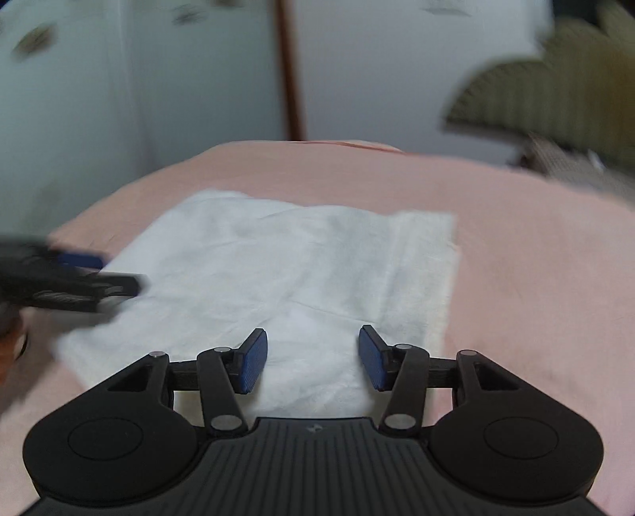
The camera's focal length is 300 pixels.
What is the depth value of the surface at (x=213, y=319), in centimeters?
It's 17.4 cm away.
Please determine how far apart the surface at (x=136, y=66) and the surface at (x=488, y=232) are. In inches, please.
I get 39.7 in.
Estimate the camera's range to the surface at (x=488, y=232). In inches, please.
The surface at (x=488, y=232) sits about 10.9 in away.
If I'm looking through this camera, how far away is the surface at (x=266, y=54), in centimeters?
Close to 109.3 cm.
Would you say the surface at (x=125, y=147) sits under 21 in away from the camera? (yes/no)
No.
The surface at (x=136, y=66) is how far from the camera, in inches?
Roughly 24.5 in.
